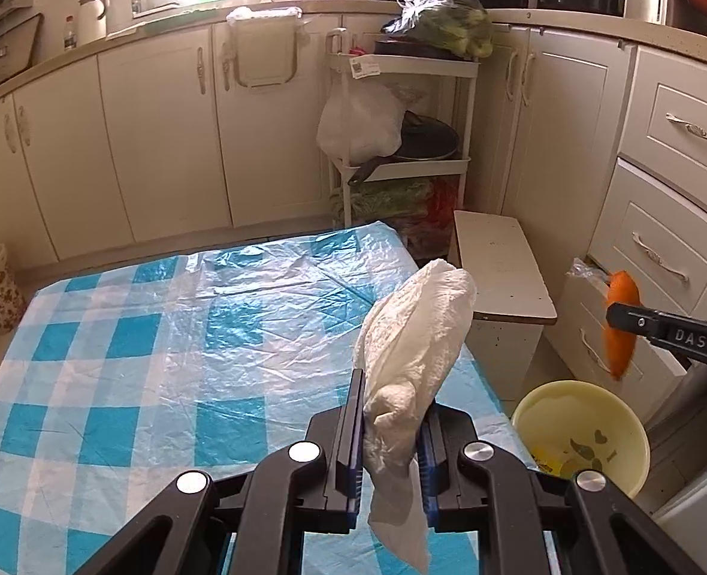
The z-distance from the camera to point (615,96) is 47.5 cm.
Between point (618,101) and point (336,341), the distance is 63.1 cm.
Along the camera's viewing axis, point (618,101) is 47.1 cm out.
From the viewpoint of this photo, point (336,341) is 31.5 cm away.
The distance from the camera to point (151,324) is 33.1 cm.
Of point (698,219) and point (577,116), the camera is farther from point (577,116).
